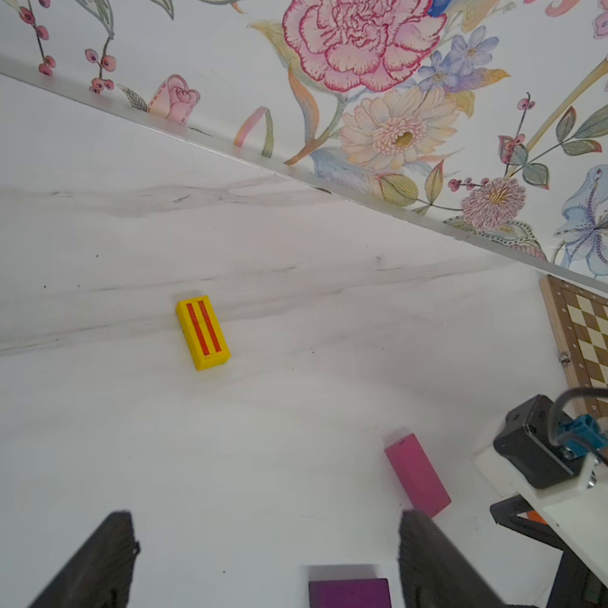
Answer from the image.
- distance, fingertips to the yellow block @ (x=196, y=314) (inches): 10.8
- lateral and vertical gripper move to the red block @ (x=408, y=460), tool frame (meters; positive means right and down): (0.121, 0.192)
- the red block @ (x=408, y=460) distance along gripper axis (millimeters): 202
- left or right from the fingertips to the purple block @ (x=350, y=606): right
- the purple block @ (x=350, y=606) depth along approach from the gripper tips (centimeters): 10.7
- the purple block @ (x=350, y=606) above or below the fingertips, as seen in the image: below
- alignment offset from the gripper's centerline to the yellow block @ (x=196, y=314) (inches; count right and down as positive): (-2.4, 3.4)
